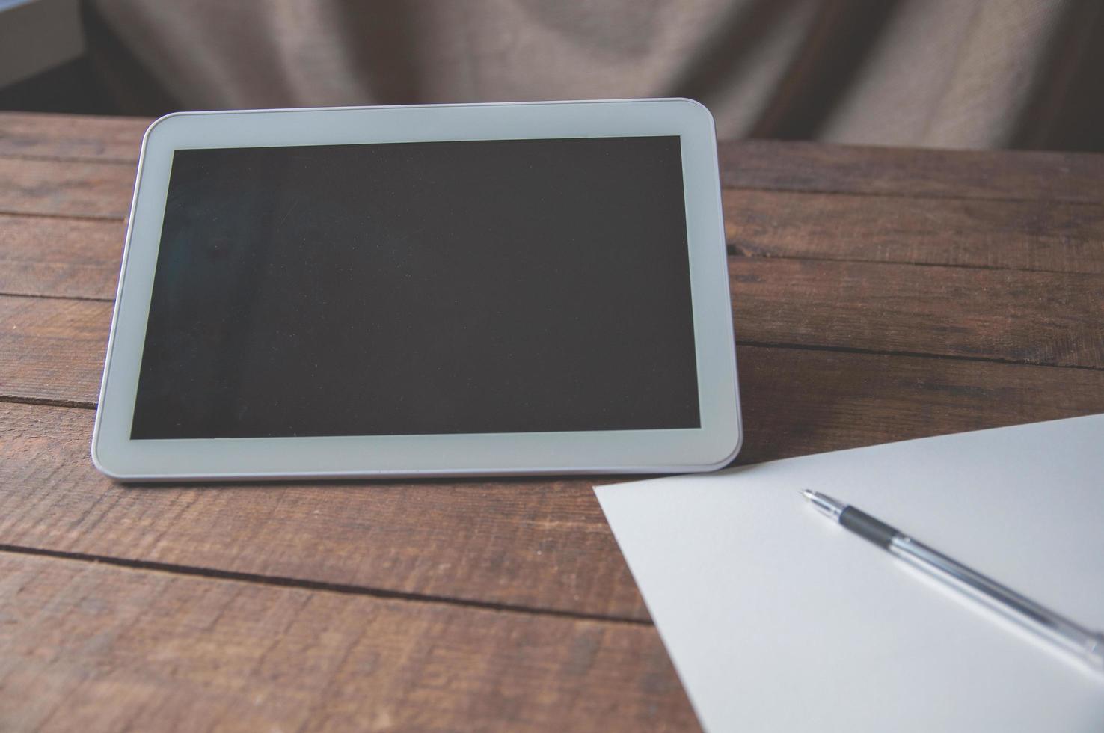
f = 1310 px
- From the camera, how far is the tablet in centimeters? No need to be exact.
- Its depth is about 52 centimetres.
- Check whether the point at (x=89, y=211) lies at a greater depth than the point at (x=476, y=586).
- yep
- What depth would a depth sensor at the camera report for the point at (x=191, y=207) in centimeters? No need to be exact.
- It's 54 centimetres away.
